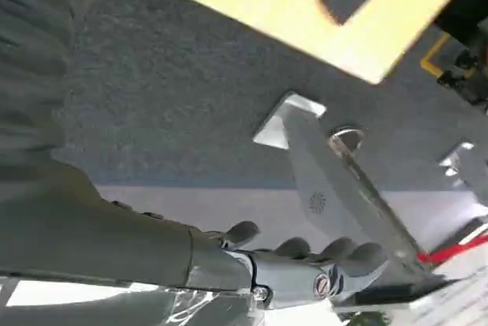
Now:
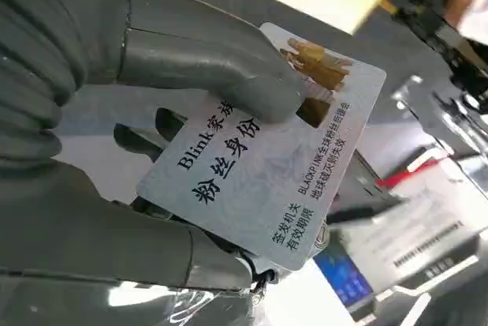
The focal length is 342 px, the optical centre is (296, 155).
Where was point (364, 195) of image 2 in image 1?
[405, 272]
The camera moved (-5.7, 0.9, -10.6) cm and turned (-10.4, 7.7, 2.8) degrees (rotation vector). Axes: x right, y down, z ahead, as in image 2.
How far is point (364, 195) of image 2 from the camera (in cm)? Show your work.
Same point in image 1: (405, 272)
Lens distortion: small
Corrected for the turn = (405, 272) rotated by (10.4, -7.7, -2.8) degrees = (356, 199)
Parallax in x = 356 - 364 = -8 px, too small to triangulate
Depth ≈ 143.7 cm
